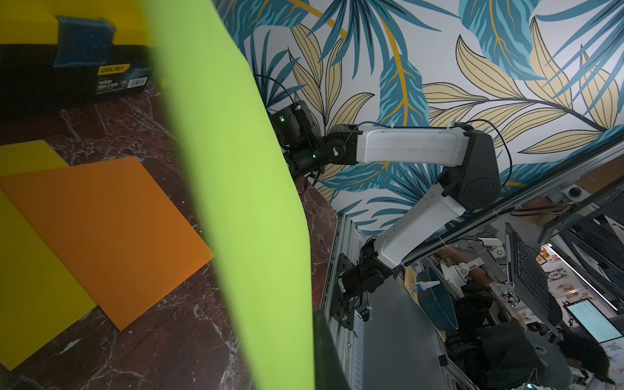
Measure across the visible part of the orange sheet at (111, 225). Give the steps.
Real span: about 21.1 cm
Edge pixels: (63, 168), (168, 292)
Span in the image = sqrt((168 - 63)^2 + (292 - 168)^2) = 162 px
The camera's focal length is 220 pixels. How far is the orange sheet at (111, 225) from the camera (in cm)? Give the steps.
Depth = focal length * real span / span in the image = 220 * 21.1 / 162 = 28.7 cm
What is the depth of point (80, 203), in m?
0.29
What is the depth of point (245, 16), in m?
0.67
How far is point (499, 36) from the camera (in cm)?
54.8
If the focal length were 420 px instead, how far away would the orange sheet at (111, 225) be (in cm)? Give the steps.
Depth = focal length * real span / span in the image = 420 * 21.1 / 162 = 54.7 cm
